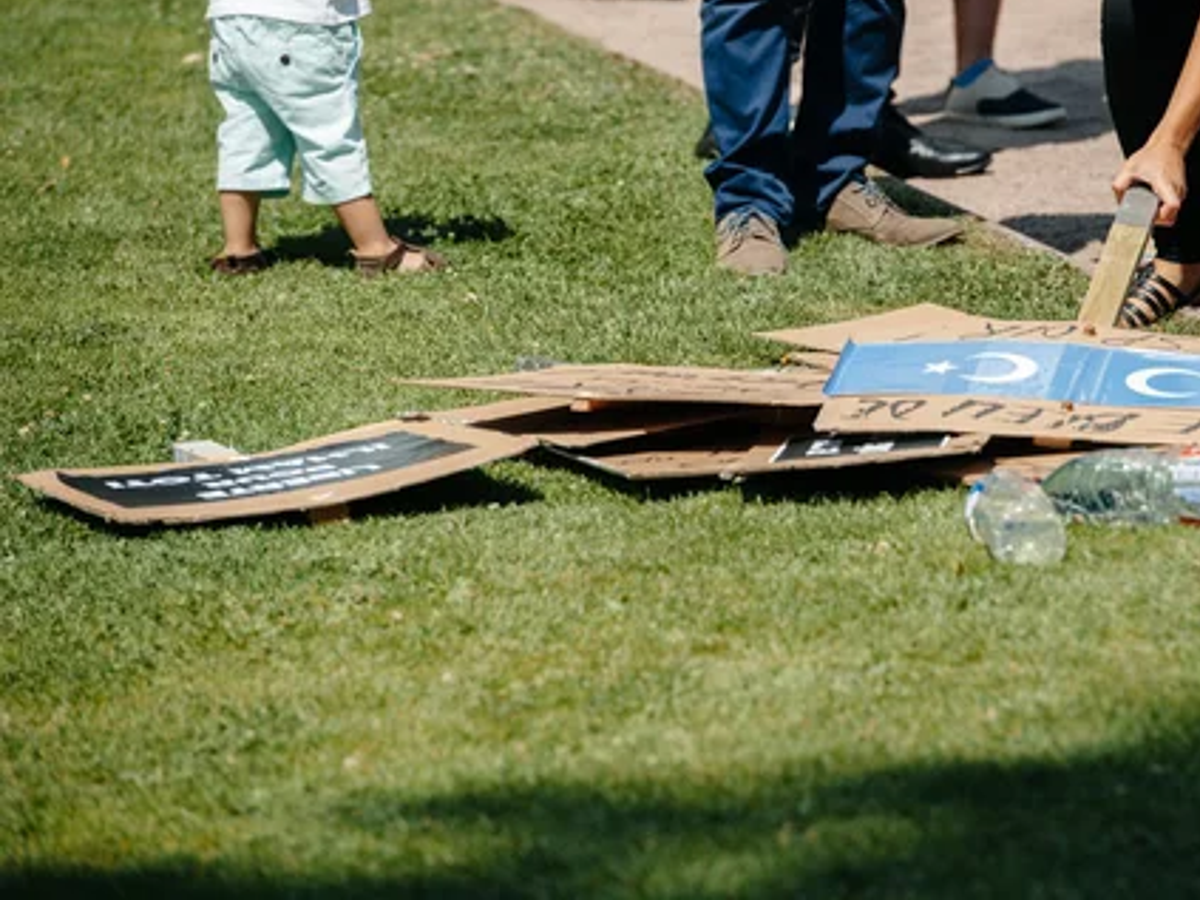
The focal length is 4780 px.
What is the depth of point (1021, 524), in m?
7.441
